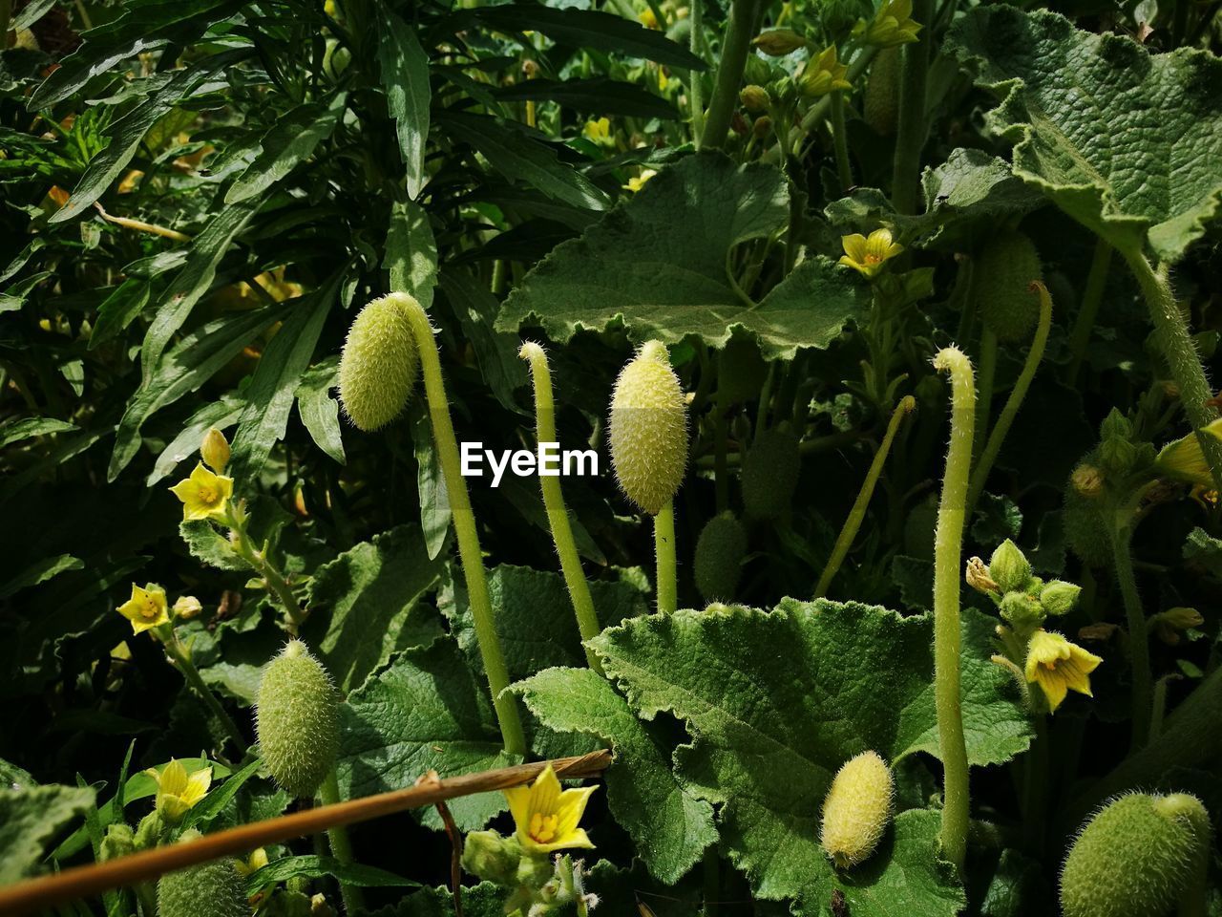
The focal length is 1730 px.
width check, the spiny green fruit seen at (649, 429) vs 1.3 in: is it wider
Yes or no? no
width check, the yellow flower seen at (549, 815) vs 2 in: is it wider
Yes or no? no
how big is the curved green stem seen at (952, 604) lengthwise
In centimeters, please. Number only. 11
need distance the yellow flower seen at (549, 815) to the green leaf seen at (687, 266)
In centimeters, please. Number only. 19
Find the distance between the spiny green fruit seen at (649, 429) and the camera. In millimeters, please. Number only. 426
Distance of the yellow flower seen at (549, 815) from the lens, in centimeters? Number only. 40
